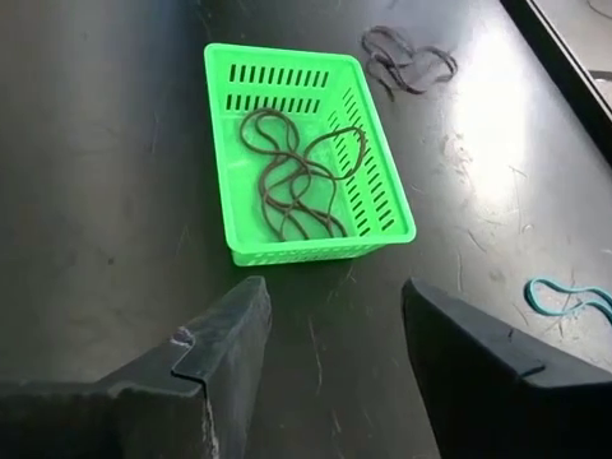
Question: Depth estimate for point x=398, y=291, please. Use mm. Leave out the unit.
Answer: 297

Question: In this picture, how far from the camera is point x=408, y=374? Use mm. Leave out the unit.
Answer: 275

Question: Which is farther out, point x=358, y=179 or point x=50, y=300?
Answer: point x=358, y=179

